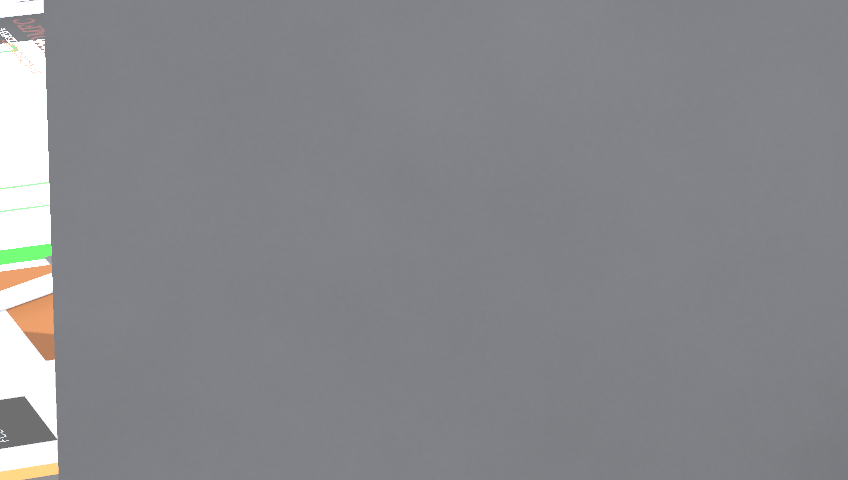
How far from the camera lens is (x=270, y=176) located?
0.62m

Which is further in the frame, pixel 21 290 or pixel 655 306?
pixel 21 290

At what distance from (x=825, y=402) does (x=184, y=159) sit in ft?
0.39

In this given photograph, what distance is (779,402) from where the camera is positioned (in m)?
0.62

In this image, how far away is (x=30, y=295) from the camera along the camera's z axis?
1.13 meters

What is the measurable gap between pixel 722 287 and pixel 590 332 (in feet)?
0.08

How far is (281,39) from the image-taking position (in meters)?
0.61

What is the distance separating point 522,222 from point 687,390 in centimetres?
4.2

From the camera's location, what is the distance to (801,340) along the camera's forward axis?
0.62 metres

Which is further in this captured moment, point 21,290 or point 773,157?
point 21,290

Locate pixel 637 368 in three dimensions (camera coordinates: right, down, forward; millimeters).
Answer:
(37, 23, 626)

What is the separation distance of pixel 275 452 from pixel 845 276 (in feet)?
0.35

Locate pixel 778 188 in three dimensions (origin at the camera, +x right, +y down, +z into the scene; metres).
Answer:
(0.061, -0.009, 0.611)

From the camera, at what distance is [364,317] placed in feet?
2.06

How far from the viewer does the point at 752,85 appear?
1.985ft

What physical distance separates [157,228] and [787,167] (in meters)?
0.11

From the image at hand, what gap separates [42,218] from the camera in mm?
1199

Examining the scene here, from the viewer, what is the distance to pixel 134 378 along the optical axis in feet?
2.09

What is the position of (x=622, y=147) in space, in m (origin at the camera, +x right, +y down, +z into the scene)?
(0.034, -0.016, 0.612)

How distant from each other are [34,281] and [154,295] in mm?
505
